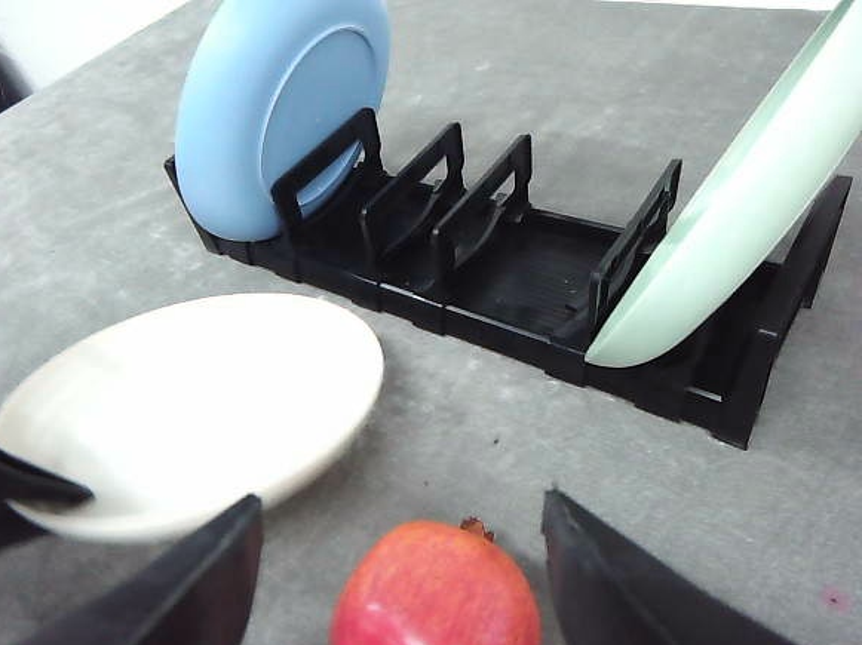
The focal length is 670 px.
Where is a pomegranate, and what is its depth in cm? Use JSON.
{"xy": [436, 620], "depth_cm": 22.5}
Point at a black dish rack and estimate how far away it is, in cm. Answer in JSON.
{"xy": [506, 260], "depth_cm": 43.9}
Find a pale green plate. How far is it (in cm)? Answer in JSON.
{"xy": [744, 224], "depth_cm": 22.4}
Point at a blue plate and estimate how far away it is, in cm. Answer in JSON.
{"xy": [284, 110], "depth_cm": 39.4}
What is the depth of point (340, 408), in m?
0.336
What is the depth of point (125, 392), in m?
0.375
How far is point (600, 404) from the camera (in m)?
0.356
